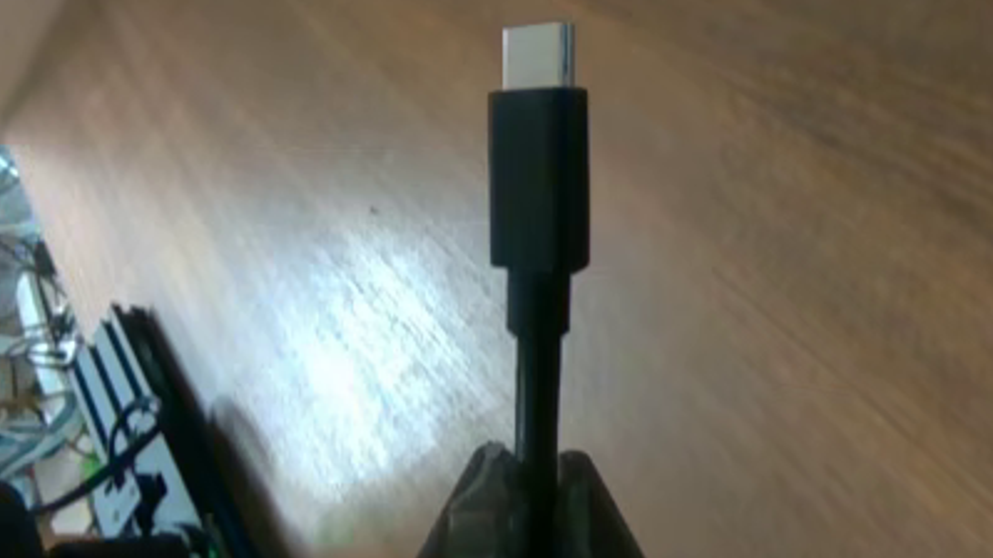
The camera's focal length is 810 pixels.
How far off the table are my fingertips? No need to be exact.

~0.20 meters

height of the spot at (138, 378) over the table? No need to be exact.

~0.02 meters

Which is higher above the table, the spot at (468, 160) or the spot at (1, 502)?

the spot at (1, 502)

